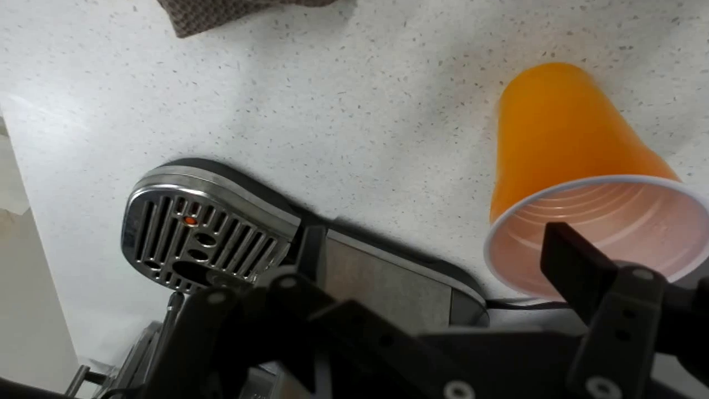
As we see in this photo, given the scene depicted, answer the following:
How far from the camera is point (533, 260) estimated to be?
21.0 centimetres

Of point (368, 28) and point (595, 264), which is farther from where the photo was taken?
point (368, 28)

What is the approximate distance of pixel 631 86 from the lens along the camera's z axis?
0.248 metres

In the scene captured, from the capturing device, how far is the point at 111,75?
293 millimetres

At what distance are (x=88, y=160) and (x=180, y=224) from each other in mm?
107

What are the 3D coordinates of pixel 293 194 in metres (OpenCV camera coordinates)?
(-0.057, -0.005, 0.367)

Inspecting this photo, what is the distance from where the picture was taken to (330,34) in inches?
9.90

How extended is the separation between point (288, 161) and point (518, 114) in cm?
18.8

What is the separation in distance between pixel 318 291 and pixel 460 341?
4.0cm

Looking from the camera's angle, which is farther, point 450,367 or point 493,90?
point 493,90

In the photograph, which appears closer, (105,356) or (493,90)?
(493,90)

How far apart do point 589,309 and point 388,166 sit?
0.210m

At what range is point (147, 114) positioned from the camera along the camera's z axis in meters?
0.318

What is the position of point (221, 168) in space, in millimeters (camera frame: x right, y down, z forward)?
(-116, -26, 348)

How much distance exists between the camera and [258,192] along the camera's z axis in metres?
0.355

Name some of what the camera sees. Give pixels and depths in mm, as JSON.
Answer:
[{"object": "orange cup", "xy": [554, 132], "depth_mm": 183}]

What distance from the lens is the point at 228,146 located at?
1.093ft

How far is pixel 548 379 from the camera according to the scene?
0.273ft
